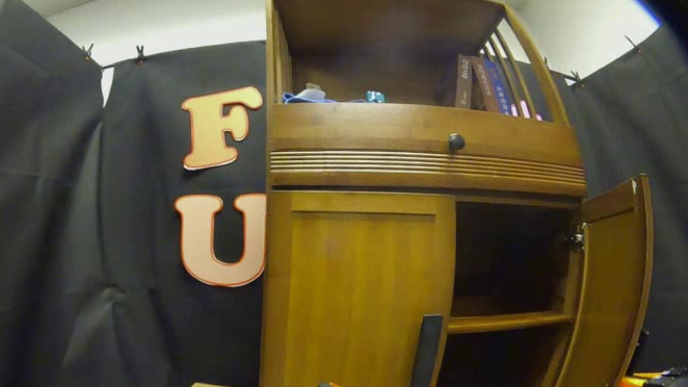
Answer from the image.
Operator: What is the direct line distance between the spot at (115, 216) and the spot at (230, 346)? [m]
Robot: That's roughly 0.647m.
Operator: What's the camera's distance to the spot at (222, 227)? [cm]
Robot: Looks like 96.4cm.
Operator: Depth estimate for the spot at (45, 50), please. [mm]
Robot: The spot at (45, 50) sits about 645mm away.
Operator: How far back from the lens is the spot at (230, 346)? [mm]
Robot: 923mm.
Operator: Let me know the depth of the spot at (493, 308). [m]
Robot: Roughly 0.588m from the viewpoint.
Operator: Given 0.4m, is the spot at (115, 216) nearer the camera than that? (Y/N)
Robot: N
